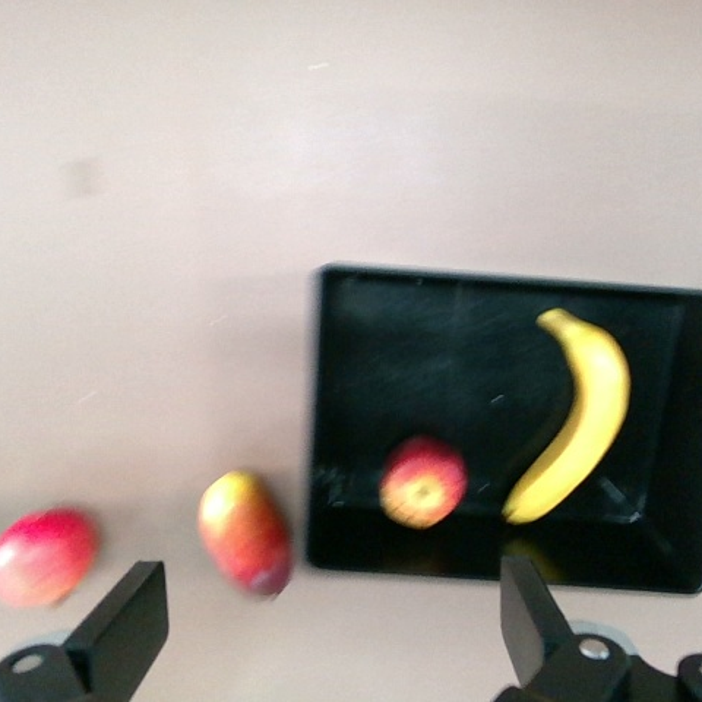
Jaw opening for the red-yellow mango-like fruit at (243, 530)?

6.7cm.

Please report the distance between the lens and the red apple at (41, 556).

47.8cm.

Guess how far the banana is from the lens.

46.1cm.

